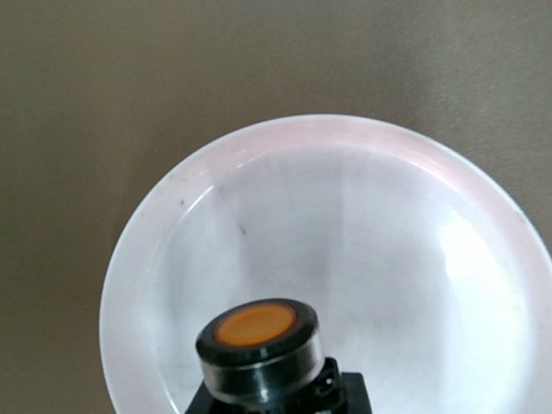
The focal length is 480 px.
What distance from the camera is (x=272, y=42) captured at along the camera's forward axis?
19.3cm

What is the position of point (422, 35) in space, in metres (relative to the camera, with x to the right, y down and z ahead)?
(0.056, -0.066, 0.181)

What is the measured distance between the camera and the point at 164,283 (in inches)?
8.16

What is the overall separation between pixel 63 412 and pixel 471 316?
194mm

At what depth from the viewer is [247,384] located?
0.394 feet

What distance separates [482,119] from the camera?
0.179m

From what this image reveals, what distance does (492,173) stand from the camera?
0.594ft

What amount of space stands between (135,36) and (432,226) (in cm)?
14.3

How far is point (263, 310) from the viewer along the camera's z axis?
140 mm

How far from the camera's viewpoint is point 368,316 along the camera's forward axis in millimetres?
192

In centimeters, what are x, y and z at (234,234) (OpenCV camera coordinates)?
(-1.7, 1.1, 20.0)

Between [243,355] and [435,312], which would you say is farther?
[435,312]

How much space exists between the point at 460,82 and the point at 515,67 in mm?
21

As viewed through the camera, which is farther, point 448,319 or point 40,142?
point 40,142

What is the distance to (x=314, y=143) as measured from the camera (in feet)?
0.602

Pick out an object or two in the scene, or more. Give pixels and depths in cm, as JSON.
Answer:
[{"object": "pink plate", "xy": [415, 239], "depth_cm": 18.3}, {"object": "orange switch", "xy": [255, 339], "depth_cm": 12.6}]

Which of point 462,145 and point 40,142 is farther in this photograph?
point 40,142

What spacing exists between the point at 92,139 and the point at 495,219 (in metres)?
0.169
